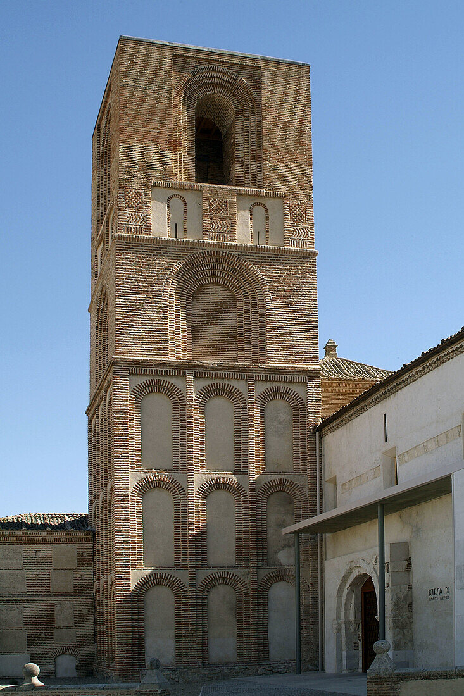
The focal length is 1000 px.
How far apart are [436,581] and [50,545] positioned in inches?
429

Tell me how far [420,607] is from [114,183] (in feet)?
42.8

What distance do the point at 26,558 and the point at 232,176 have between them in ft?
36.1

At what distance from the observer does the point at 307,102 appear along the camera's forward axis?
26.6 meters

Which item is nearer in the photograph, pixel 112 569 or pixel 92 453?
pixel 112 569

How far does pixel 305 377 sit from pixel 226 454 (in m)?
2.74

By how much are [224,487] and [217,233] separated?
20.7ft

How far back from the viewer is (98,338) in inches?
1057

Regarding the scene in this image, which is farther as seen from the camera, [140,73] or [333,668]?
[140,73]

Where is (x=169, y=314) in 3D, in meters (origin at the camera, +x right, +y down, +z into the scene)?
(-1.48, -0.81, 23.97)

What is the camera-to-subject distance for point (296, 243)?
25344 mm

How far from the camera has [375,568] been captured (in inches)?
766

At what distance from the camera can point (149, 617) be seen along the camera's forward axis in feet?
72.0

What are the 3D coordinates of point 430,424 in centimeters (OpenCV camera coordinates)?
(361, 139, 1827)

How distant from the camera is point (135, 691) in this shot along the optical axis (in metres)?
16.3

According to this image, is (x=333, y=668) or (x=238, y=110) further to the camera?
(x=238, y=110)

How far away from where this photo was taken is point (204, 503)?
2297cm

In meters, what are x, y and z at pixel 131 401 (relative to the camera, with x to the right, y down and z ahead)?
(-2.31, 1.23, 23.09)

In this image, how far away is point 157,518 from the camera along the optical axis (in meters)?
22.6

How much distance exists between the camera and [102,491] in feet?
79.7

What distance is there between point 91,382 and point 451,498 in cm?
1360
